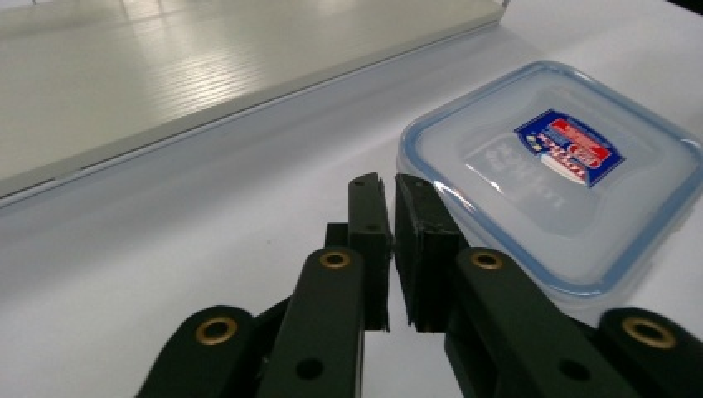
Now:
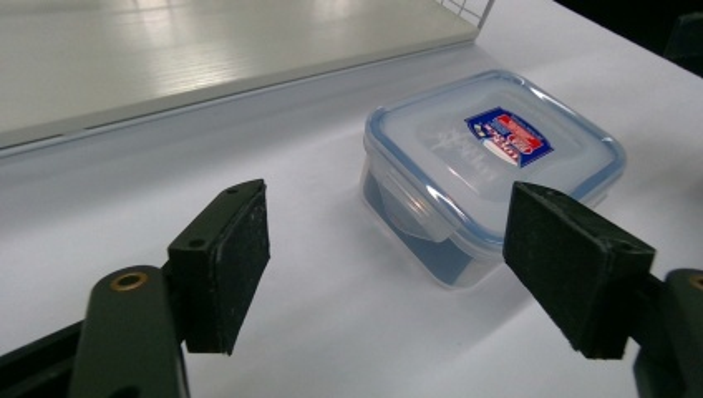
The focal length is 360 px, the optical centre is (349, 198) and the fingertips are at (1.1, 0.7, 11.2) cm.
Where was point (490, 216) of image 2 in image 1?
[560, 256]
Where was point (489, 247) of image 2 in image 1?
[560, 298]
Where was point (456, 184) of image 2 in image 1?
[516, 217]
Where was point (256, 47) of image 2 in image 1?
[260, 53]
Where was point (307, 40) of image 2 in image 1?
[315, 39]
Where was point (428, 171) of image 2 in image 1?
[479, 202]
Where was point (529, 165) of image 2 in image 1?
[599, 182]
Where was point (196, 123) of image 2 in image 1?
[202, 149]
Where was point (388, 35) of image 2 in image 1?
[404, 25]
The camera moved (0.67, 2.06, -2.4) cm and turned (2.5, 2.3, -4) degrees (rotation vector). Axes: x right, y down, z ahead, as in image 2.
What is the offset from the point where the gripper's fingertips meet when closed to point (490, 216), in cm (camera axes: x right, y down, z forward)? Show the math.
Match in image 1: (560, 256)
Lens distortion: small
Corrected for the turn = (560, 256) rotated by (-2.5, -2.3, 4) degrees = (538, 285)
Shift in y = 285 - 216 = 69 px
Pixels from centre = 285 - 198 = 87 px
Depth = (focal length × move down - pixels from centre × move ahead) / shift = (360 × 2.06 - 87 × (-2.4)) / 69 = (741.6 - (-208.8)) / 69 = 950.4 / 69 = 13.8 cm
Right of the camera = (x - centre x) × depth / focal length = (490 - 349) × 13.8 / 360 = 5.4 cm
Down from the camera = (y - centre y) × depth / focal length = (216 - 198) × 13.8 / 360 = 0.7 cm
From the fingertips = (right, down, depth) - fingertips = (5.4, 0.7, 13.8) - (1.1, 0.7, 11.2) = (4.3, 0.0, 2.6) cm
Between the fingers? no
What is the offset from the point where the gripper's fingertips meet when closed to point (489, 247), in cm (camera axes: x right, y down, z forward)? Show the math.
Match in image 1: (560, 298)
Lens distortion: small
Corrected for the turn = (560, 298) rotated by (-2.5, -2.3, 4) degrees = (536, 327)
Shift in y = 327 - 247 = 80 px
Pixels from centre = 327 - 198 = 129 px
Depth = (focal length × move down - pixels from centre × move ahead) / shift = (360 × 2.06 - 129 × (-2.4)) / 80 = (741.6 - (-309.6)) / 80 = 1051.2 / 80 = 13.1 cm
Right of the camera = (x - centre x) × depth / focal length = (489 - 349) × 13.1 / 360 = 5.1 cm
Down from the camera = (y - centre y) × depth / focal length = (247 - 198) × 13.1 / 360 = 1.8 cm
From the fingertips = (right, down, depth) - fingertips = (5.1, 1.8, 13.1) - (1.1, 0.7, 11.2) = (4.0, 1.1, 1.9) cm
Between the fingers? maybe
